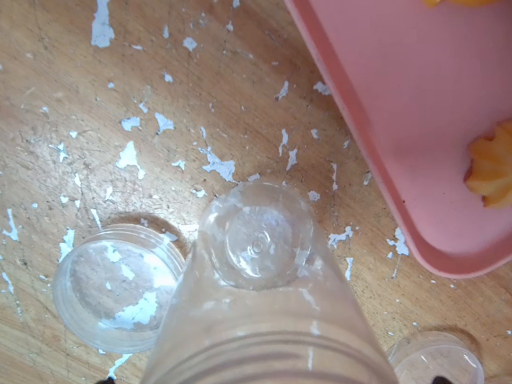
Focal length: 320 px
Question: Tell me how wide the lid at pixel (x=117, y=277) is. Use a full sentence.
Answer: The real width of the lid at pixel (x=117, y=277) is roughly 6.1 cm.

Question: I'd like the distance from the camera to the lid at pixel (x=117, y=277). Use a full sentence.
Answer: The distance between the lens and the lid at pixel (x=117, y=277) is 17.6 cm.

